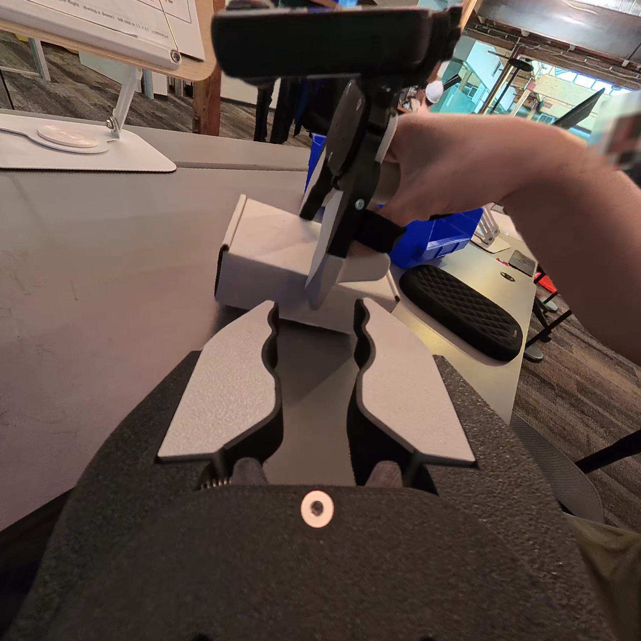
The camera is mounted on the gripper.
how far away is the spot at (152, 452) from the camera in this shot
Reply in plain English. 6.2 centimeters.
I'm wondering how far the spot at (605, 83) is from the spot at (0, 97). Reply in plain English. approx 782.6 centimeters
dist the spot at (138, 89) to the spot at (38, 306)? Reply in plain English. About 457.9 centimeters, straight-line.
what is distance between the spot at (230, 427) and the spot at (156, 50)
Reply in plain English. Best guess: 44.3 centimeters.
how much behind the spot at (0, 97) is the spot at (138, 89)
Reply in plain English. 127.9 centimeters more distance.
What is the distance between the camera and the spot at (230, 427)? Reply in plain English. I'd estimate 6.8 centimeters.
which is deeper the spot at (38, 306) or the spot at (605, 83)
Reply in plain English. The spot at (605, 83), I'd say.
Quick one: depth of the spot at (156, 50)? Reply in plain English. Approximately 30.7 centimeters.
